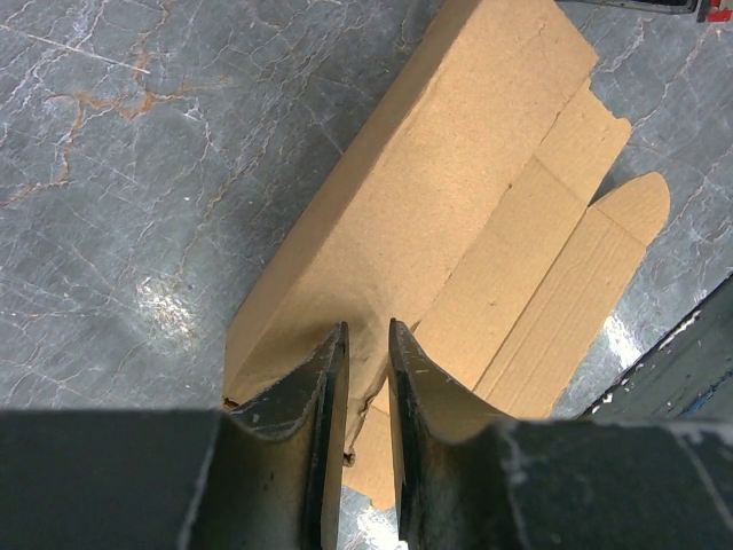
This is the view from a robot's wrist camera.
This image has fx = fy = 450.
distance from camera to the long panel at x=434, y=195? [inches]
The long panel at x=434, y=195 sits about 6.1 in away.
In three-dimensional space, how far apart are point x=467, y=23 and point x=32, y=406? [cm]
I get 24.3 cm.
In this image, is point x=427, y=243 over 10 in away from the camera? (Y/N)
N
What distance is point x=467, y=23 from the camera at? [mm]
Roughly 149 mm.
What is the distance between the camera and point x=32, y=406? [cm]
Approximately 20.4 cm.
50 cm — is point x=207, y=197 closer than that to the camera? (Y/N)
Y
